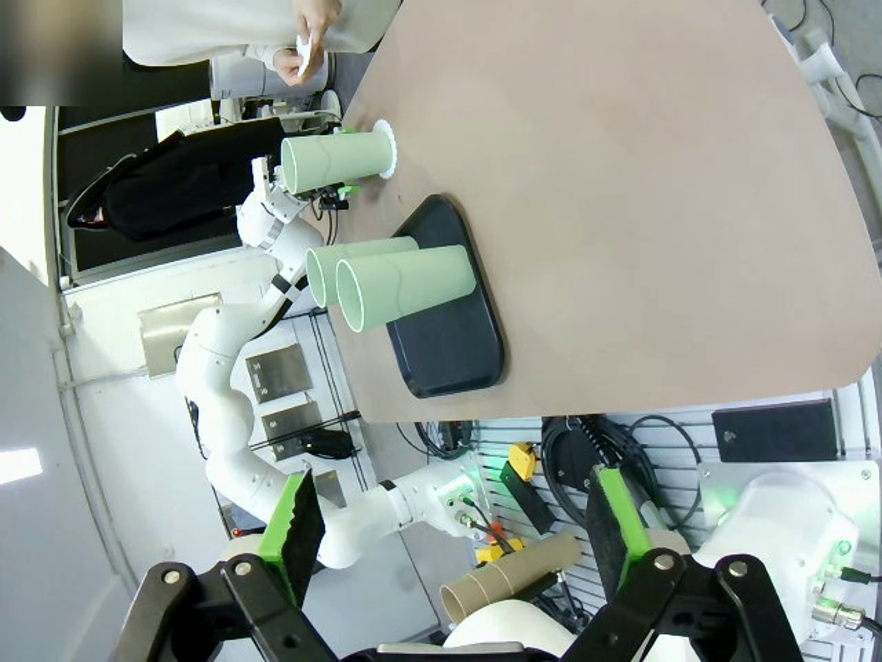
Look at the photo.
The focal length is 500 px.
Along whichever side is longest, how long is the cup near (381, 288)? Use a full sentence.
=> The true length of the cup near (381, 288), not its pixel size, is 17 cm.
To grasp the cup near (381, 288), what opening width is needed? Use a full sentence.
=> The cup near (381, 288) measures 7 cm across.
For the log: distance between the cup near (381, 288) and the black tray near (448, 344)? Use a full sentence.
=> The real-world distance between the cup near (381, 288) and the black tray near (448, 344) is approximately 21 cm.
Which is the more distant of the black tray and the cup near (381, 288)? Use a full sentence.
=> From the camera's viewpoint, the farther of the black tray and the cup near (381, 288) is the black tray.
